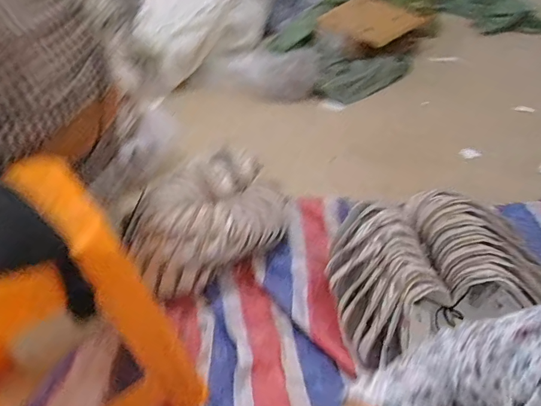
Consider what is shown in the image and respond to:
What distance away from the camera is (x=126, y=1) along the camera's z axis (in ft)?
5.81

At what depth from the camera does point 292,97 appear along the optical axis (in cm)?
176.0

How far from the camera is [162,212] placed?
1067 mm

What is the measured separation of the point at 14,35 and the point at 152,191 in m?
0.47

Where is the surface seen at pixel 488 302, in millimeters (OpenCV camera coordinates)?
(447, 205, 901)

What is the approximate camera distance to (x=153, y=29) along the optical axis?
5.713 ft

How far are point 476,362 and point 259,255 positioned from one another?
79.2cm

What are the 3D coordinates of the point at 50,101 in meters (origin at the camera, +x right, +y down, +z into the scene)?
(-0.381, -0.176, 0.759)

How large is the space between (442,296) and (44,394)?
29.64 inches

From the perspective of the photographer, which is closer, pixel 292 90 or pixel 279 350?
pixel 279 350

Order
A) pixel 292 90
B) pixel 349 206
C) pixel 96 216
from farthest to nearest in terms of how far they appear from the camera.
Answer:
pixel 292 90 > pixel 349 206 > pixel 96 216

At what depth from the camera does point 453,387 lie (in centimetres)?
36.8

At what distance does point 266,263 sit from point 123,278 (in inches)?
17.97

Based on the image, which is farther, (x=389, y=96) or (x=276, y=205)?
(x=389, y=96)

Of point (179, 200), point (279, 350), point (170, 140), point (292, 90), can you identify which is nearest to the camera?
point (279, 350)

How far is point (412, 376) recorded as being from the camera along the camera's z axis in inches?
14.57

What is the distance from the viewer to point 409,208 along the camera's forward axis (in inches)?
43.28

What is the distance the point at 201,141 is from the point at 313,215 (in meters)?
0.64

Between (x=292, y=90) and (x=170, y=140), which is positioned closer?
(x=170, y=140)

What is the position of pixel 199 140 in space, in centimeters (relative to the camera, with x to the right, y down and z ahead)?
(-26.6, -23.4, 164.4)

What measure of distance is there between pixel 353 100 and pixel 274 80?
32.9 centimetres

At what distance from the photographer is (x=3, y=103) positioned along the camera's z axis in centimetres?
71.9

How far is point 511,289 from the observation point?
2.900 ft
